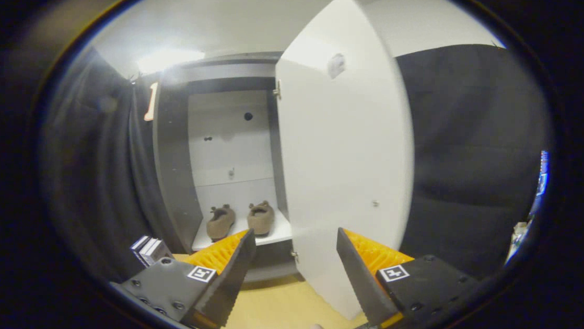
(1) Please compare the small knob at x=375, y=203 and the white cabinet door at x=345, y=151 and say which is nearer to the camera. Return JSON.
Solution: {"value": "small knob"}
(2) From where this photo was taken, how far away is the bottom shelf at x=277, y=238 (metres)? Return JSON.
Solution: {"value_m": 0.470}
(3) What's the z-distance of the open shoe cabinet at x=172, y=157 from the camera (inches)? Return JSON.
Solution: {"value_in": 16.9}
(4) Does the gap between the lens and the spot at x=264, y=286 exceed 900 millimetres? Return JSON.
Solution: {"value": false}
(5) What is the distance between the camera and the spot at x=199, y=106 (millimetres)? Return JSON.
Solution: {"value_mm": 622}
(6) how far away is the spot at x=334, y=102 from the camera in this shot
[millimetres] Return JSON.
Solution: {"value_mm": 237}
